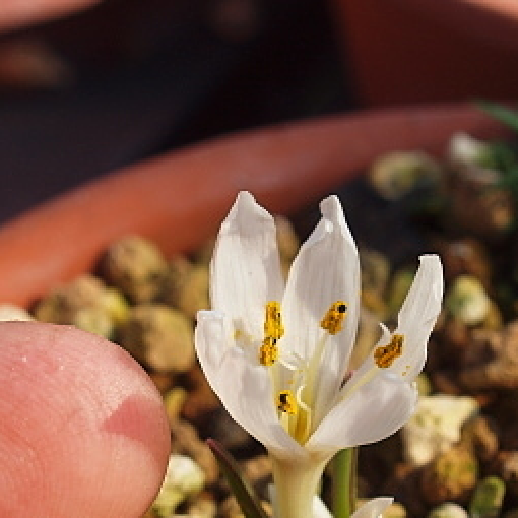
1. Could you estimate how far the white petal at x=317, y=297 is from the camera? I need it in cm.
roughly 12 cm
